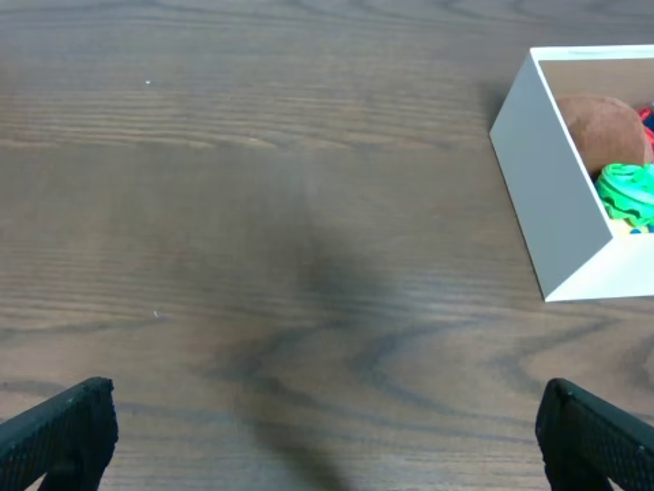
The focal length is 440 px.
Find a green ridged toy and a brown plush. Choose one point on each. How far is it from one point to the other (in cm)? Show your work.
Green ridged toy: pixel (639, 197), depth ~ 30.5 cm
Brown plush: pixel (606, 128), depth ~ 34.2 cm
Gap in the image plane ~ 5.7 cm
Depth gap = 34.2 - 30.5 = 3.7 cm
Total distance = sqrt(gap in the image plane**2 + depth gap**2) = sqrt(5.7**2 + 3.7**2) = 6.8 cm
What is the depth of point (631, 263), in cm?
30.9
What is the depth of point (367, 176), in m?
0.425
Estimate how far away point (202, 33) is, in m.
0.528
